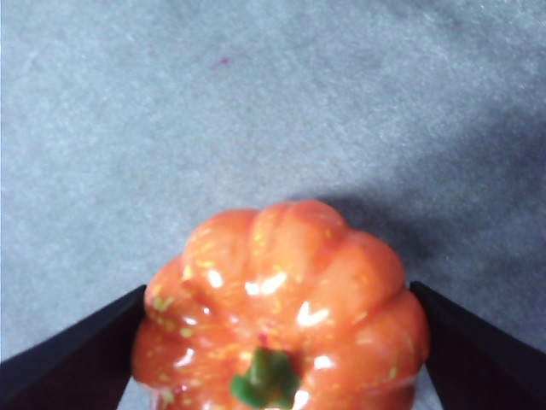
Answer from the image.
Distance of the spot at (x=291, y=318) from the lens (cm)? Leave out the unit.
8.4
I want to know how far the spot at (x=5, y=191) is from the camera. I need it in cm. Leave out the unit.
15.4
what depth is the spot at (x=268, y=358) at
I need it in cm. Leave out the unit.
8.0
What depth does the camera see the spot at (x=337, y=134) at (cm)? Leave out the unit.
13.5
